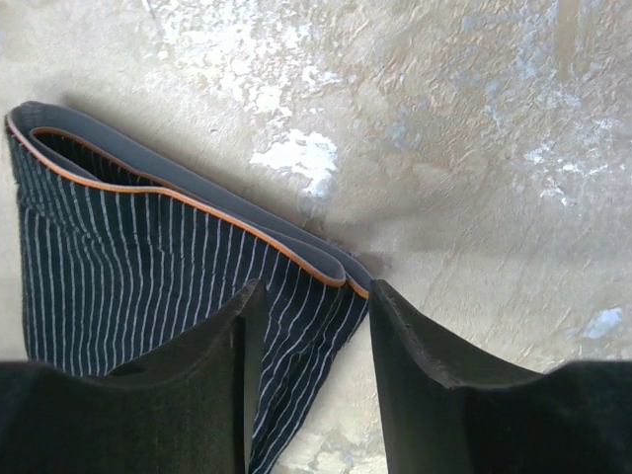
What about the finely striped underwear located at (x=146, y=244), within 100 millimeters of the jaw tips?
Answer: Yes
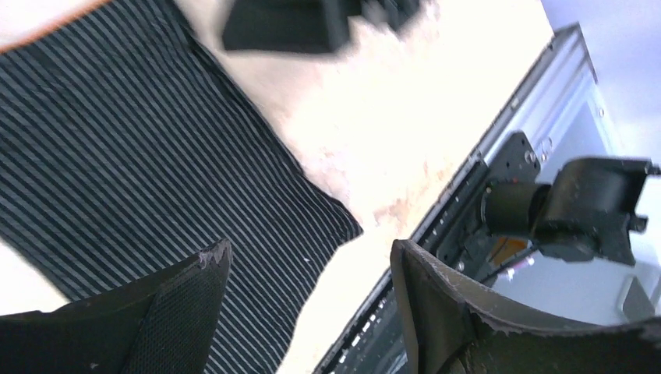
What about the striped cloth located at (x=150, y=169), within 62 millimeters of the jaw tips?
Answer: No
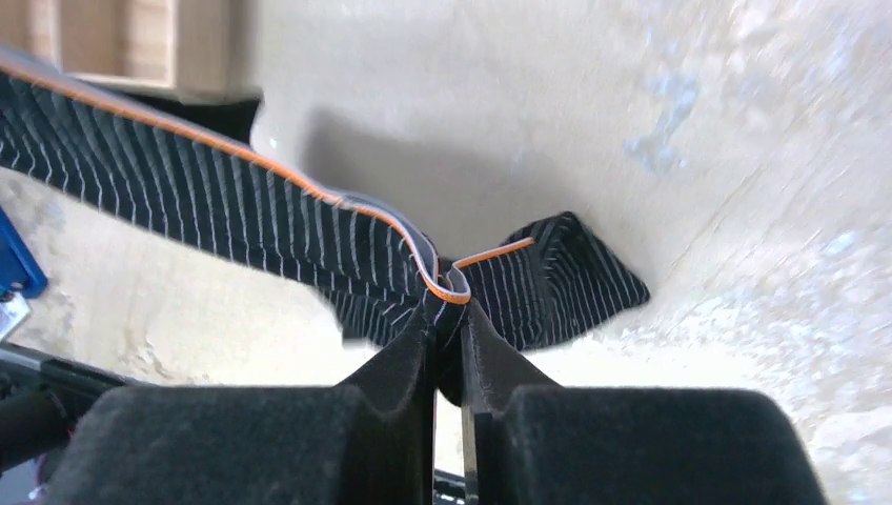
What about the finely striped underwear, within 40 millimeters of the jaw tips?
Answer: No
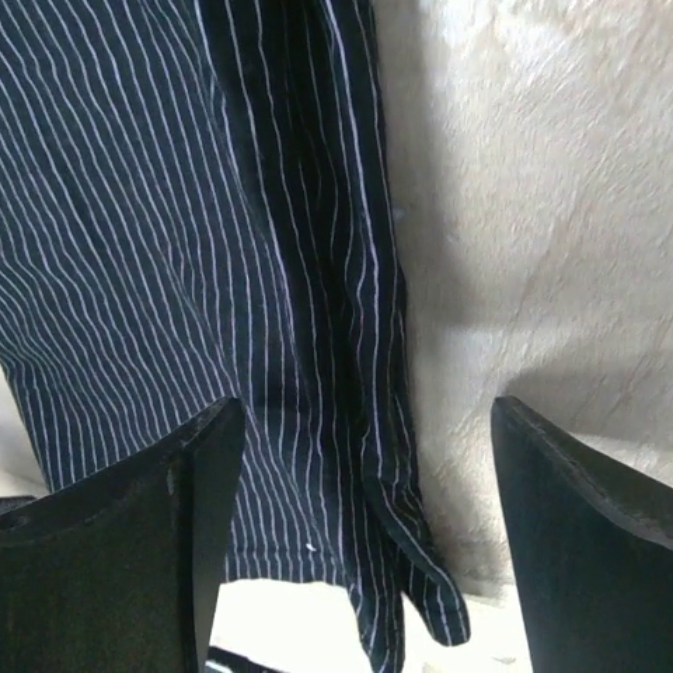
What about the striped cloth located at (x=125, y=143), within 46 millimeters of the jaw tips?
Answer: No
